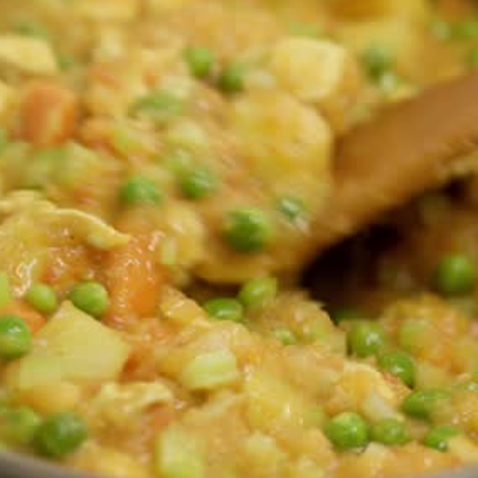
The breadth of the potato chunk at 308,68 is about 0.8 in.
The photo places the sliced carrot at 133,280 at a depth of 19.8 in.
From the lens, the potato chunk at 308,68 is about 22.1 in away.
